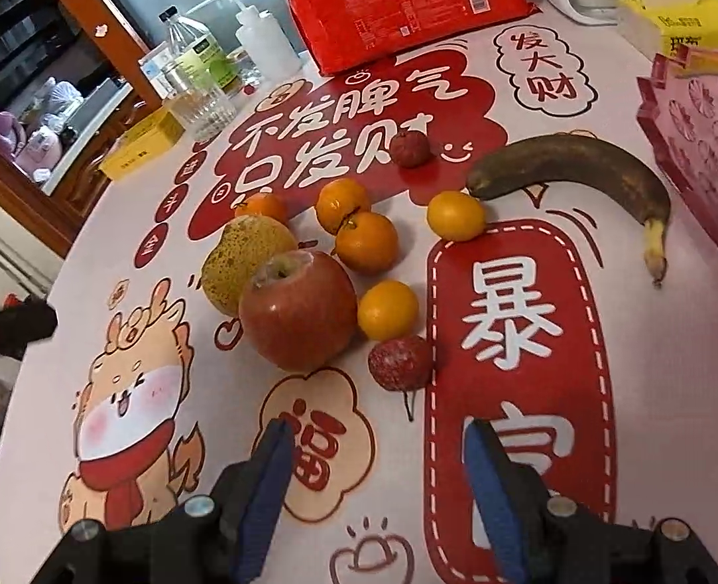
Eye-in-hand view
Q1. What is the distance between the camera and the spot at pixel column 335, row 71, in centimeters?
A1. 45.9 cm

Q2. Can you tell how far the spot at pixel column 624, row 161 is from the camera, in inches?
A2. 7.8 in

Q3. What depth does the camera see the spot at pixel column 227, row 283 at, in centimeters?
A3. 24.6 cm

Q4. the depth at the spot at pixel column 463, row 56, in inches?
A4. 15.3 in

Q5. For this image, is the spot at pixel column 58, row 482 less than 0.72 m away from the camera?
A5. yes

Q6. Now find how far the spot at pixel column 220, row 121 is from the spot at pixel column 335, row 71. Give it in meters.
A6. 0.183 m

